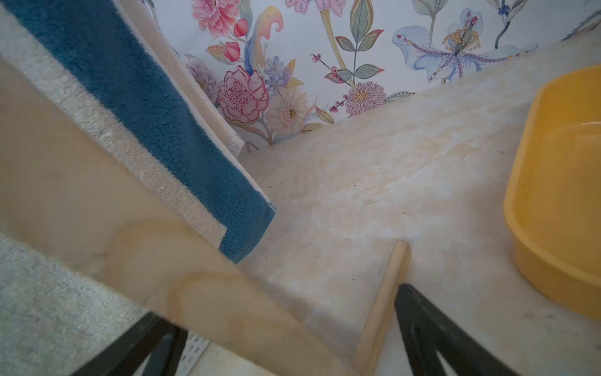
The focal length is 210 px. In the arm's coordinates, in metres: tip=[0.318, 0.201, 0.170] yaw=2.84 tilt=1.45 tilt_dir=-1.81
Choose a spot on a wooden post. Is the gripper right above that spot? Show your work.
Wooden post: at (146, 243)
Spot straight below the gripper: below the image
Offset right in the image: about -0.016 m
Offset up in the image: about -0.009 m, ignoring height (the point only appears above the landing spot because of the viewpoint)
Image right, in the arm's axes = (cos(yaw), sin(yaw)) = (cos(2.84), sin(2.84)) = (-0.955, 0.297)
Image up, in the arm's axes = (-sin(yaw), cos(yaw)) = (-0.297, -0.955)
Move = offset right * image right + offset up * image up = -0.016 * (-0.955, 0.297) + (-0.009) * (-0.297, -0.955) = (0.018, 0.004) m
Goal = tip + move = (0.318, 0.201) + (0.018, 0.004) = (0.336, 0.205) m
Distance to move = sqrt(0.018^2 + 0.004^2) = 0.018 m
Lined up (within 0.02 m)? 0.018 < 0.02, so yes
